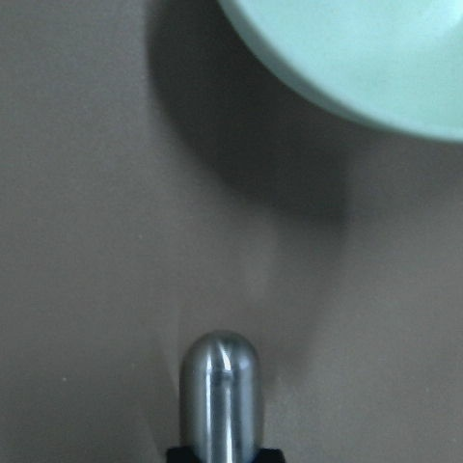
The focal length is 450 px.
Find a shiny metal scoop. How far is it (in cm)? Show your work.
Position in the image: (220, 385)
Edge pixels: (180, 396), (260, 396)
Apparent size = 260 − 180 = 80 px
Real size ≈ 2.6 cm
Distance = focal length × real size ÷ apparent size = 450 × 2.6 ÷ 80 = 14.6 cm
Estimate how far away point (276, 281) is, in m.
0.159
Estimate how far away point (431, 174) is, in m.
0.159
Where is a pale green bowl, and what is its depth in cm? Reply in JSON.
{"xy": [395, 65], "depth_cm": 14.5}
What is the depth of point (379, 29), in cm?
14.6
